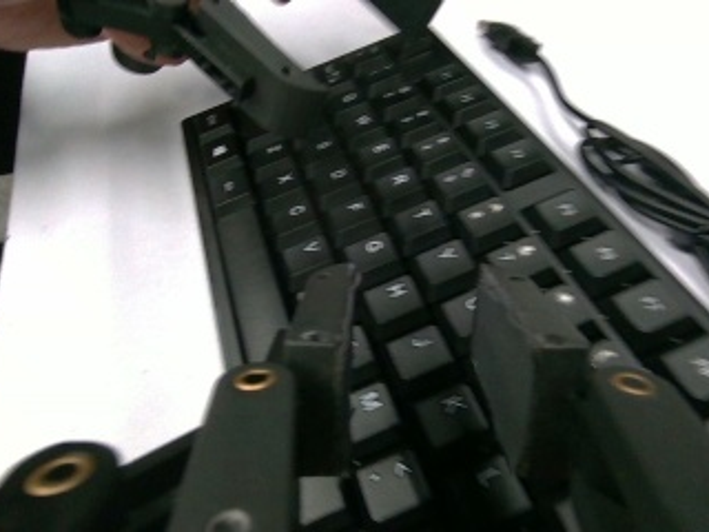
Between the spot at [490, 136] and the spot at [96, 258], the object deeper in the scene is the spot at [96, 258].
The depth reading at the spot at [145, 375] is 6.5 inches.
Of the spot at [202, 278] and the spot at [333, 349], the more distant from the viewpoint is the spot at [202, 278].
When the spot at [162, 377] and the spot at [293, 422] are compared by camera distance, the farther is the spot at [162, 377].
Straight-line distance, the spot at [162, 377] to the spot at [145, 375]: 0.3 inches.
